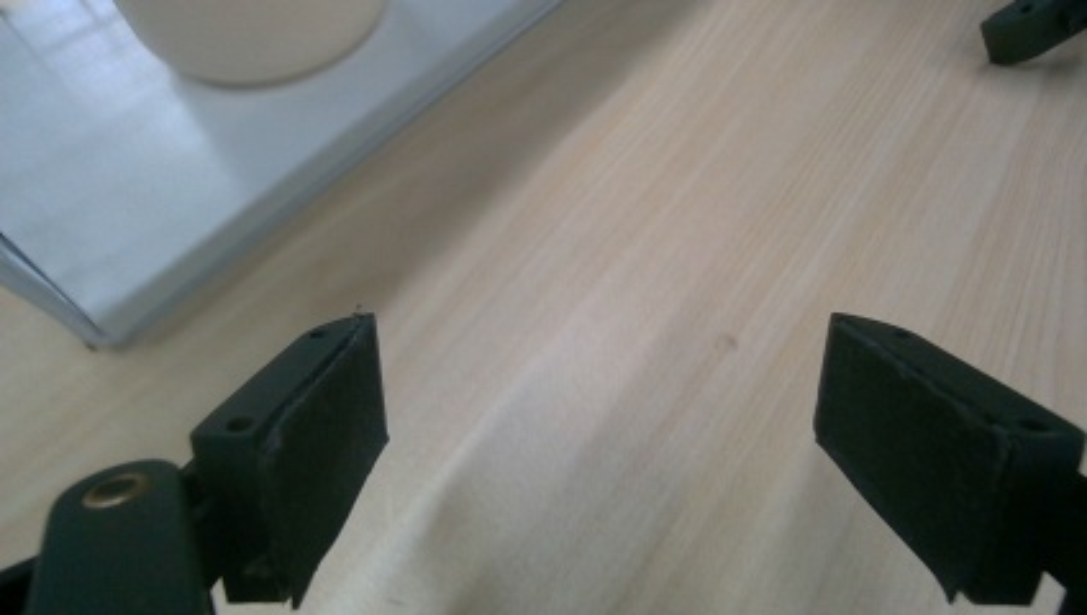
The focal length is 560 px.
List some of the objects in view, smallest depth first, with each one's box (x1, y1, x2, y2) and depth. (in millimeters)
1. black plastic part: [26, 461, 213, 615]; 62 mm
2. black plastic part: [815, 315, 1087, 605]; 75 mm
3. white cup: [115, 0, 385, 85]; 171 mm

